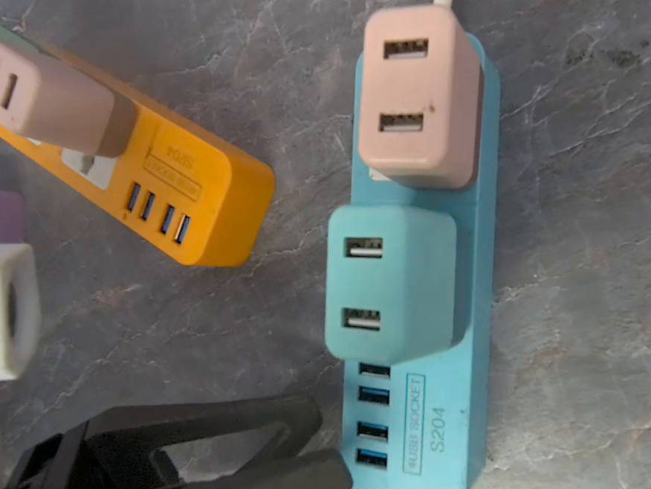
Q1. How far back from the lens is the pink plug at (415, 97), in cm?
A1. Depth: 13 centimetres.

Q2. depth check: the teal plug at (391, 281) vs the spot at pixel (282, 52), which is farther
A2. The more distant is the spot at pixel (282, 52).

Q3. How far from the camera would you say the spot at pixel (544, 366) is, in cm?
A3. Around 18 centimetres.

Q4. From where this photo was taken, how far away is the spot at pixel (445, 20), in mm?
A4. I'd say 127 millimetres.

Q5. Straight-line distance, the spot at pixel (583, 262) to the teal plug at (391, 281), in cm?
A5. Roughly 9 centimetres in a straight line.

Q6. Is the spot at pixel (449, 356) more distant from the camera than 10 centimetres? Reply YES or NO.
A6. YES

